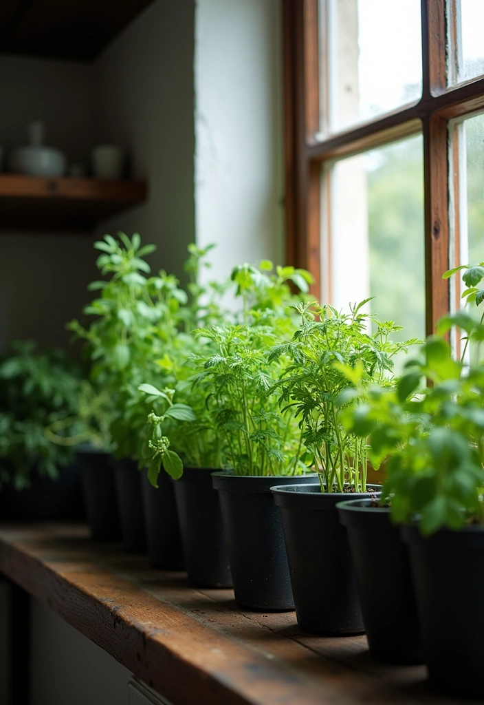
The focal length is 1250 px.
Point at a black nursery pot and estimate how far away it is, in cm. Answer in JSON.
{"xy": [383, 582], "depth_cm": 102.7}
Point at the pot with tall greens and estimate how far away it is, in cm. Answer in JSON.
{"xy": [328, 454], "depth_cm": 114.4}
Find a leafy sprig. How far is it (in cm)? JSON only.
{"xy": [328, 383], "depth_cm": 111.7}
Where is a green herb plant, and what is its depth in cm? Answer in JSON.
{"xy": [132, 336], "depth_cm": 144.1}
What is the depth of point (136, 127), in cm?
178.5
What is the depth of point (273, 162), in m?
1.61
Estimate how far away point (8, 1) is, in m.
1.63
